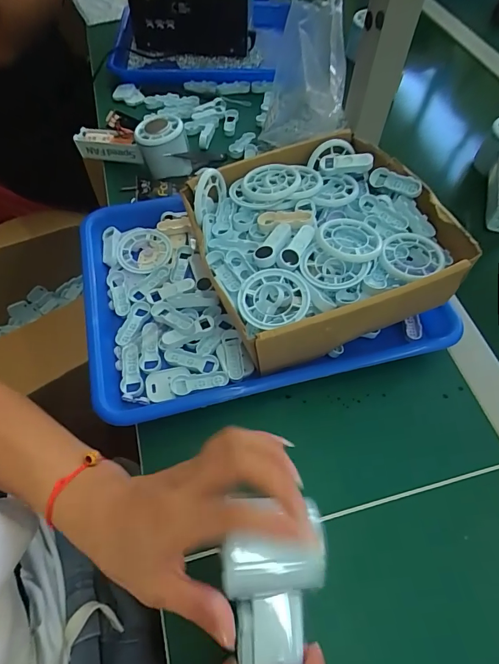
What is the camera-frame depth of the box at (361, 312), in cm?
38.2
